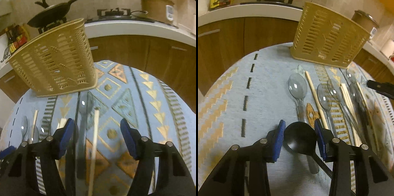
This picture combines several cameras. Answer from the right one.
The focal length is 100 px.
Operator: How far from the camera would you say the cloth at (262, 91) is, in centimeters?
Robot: About 15.8 cm.
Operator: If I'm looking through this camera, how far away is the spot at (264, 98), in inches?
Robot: About 6.0 in.
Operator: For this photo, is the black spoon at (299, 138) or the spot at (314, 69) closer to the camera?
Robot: The black spoon at (299, 138).
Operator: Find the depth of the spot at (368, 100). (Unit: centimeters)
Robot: About 22.2 cm.
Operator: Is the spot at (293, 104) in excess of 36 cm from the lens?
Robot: No.
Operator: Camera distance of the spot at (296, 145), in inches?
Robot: About 3.9 in.
